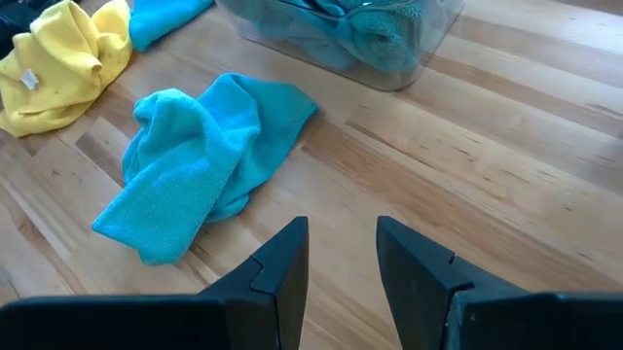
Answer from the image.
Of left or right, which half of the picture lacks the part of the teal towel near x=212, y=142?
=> right
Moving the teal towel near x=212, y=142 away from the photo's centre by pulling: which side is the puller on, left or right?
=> left
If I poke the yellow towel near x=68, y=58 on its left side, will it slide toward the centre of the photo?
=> yes
